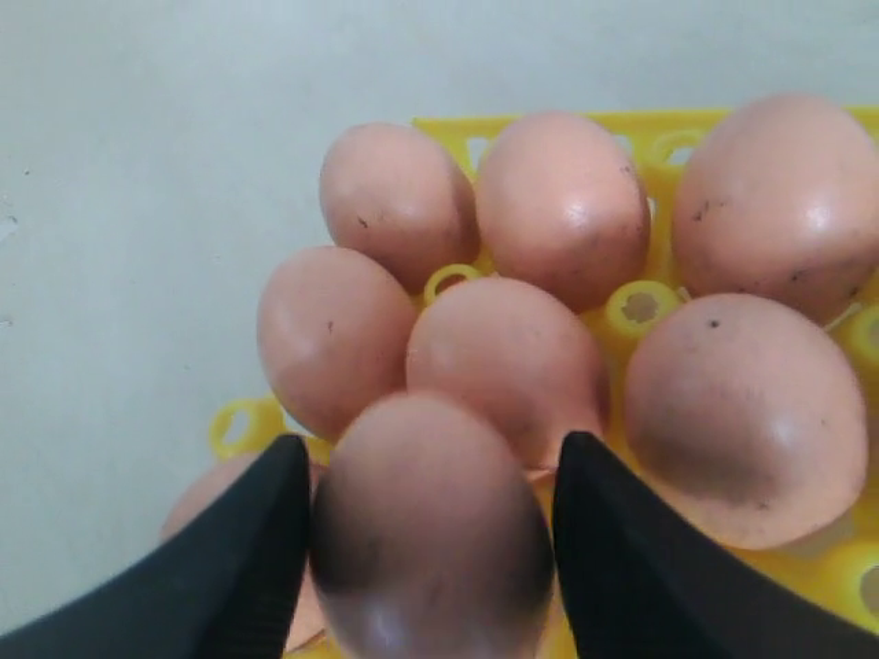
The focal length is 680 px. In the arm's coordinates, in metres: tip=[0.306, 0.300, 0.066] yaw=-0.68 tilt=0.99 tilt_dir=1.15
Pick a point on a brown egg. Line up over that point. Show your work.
Brown egg: at (433, 529)
Going straight down, the gripper lands at: (434, 481)
Error right in the image: about 0.005 m
Error up in the image: about -0.013 m
Image right, in the arm's axes = (cos(yaw), sin(yaw)) = (cos(-0.68), sin(-0.68)) = (0.778, -0.629)
Image up, in the arm's axes = (-sin(yaw), cos(yaw)) = (0.629, 0.778)
Move = error right * image right + error up * image up = 0.005 * (0.778, -0.629) + (-0.013) * (0.629, 0.778) = (-0.004, -0.013) m
New position = tip + move = (0.306, 0.300) + (-0.004, -0.013) = (0.302, 0.287) m
Length of the move = sqrt((-0.004)^2 + (-0.013)^2) = 0.014 m
Already lined up (within 0.02 m)? 0.014 < 0.02, so yes
